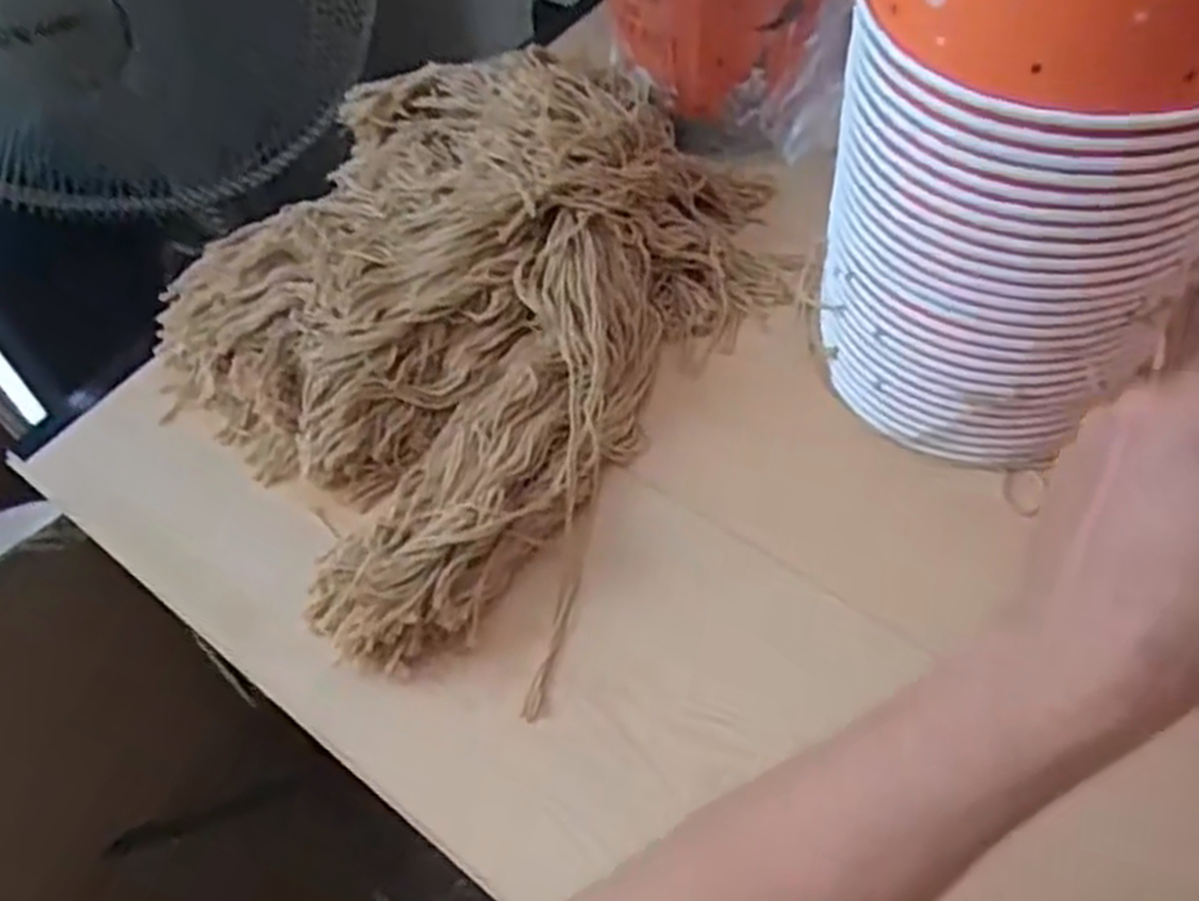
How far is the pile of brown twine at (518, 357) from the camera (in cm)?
55.2
